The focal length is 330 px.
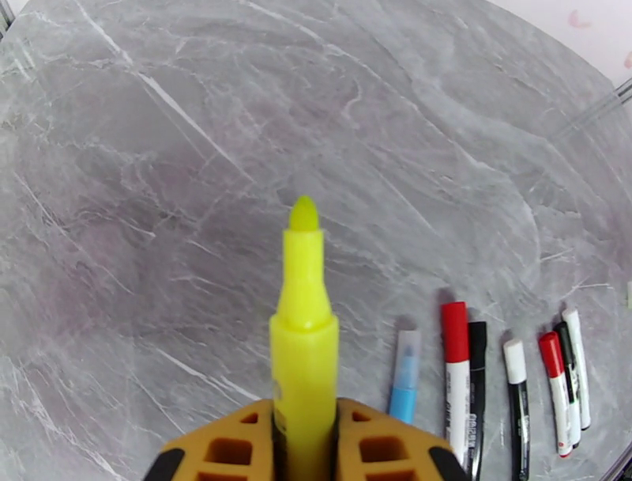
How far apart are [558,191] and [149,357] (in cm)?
37.0

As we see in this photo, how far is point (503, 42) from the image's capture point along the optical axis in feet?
0.946

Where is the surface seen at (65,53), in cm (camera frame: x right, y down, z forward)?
(-22.1, -17.7, 18.9)

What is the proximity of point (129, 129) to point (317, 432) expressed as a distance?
0.211 meters

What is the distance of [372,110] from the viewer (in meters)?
0.222

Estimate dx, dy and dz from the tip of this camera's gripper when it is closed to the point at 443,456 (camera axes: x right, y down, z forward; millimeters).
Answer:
(27, -4, -35)

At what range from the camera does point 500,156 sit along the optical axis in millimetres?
239

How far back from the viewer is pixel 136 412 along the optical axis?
15.6cm

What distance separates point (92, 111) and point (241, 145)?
12.1 cm

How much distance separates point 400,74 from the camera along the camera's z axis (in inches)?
9.29

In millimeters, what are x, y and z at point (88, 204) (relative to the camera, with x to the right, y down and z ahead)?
(-140, -28, 174)

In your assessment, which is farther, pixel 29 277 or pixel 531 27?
pixel 531 27

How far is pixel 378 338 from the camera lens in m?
0.190

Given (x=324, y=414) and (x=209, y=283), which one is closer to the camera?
(x=324, y=414)

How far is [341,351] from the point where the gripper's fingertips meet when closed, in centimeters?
9.7

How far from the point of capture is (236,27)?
219 millimetres

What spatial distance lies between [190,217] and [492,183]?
0.224 meters

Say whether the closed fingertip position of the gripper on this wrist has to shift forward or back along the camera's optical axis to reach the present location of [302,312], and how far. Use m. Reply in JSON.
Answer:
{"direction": "back", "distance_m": 0.026}

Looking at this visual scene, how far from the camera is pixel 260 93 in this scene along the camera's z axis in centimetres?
20.9

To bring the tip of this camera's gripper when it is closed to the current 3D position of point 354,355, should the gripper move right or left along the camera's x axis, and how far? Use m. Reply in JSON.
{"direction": "right", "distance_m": 0.024}

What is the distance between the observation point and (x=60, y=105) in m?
0.181

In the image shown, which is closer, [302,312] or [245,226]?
[302,312]

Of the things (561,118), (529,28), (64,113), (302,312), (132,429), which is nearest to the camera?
(302,312)

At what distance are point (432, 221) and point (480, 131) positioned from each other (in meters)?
0.106

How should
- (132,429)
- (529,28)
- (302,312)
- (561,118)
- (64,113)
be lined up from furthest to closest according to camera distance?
(529,28) > (561,118) > (64,113) > (132,429) > (302,312)

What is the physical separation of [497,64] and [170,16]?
33.4 cm

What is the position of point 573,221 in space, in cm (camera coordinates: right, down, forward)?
(26.8, -2.8, 24.8)
